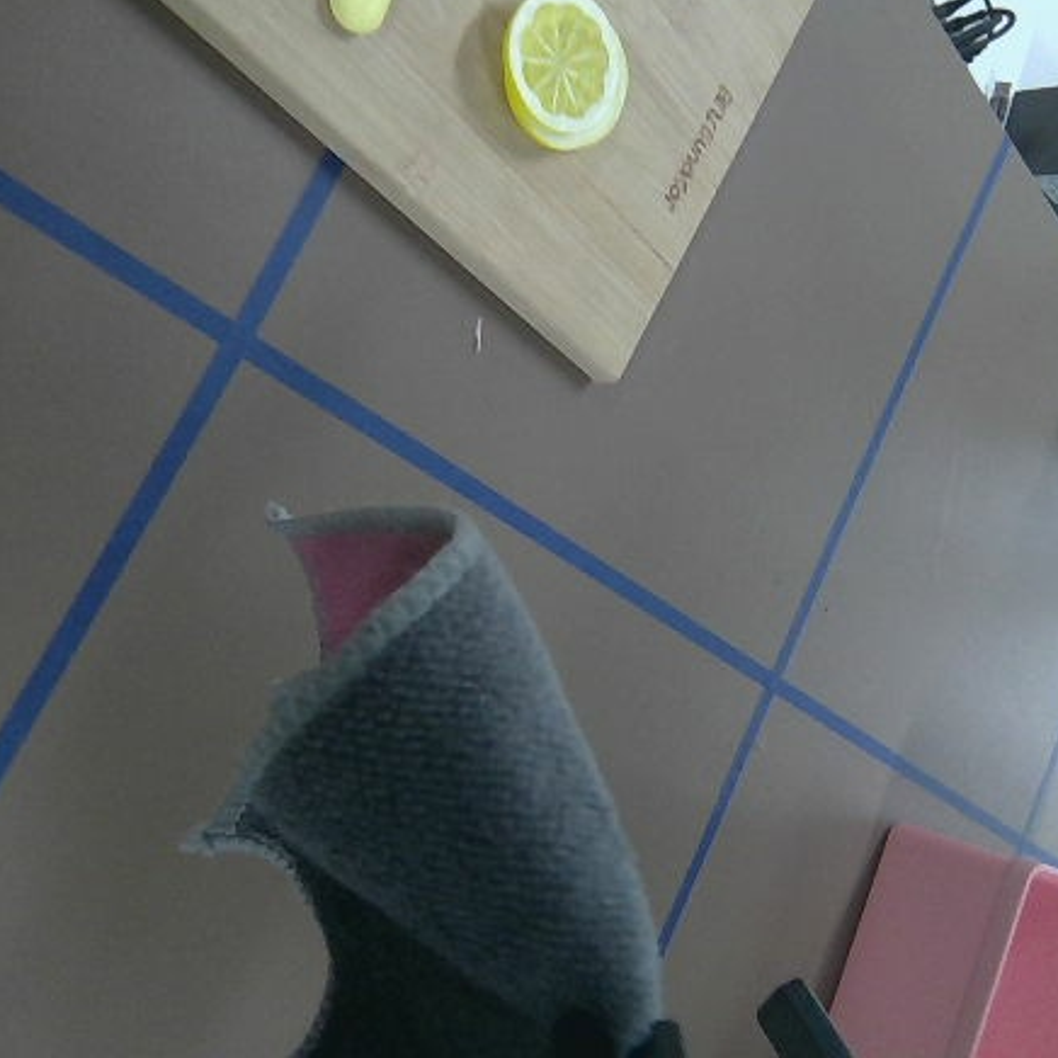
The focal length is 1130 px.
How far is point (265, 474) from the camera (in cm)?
43.6
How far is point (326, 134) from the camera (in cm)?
42.3
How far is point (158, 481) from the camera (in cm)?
41.0
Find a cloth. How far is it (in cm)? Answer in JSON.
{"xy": [435, 889], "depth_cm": 16.5}
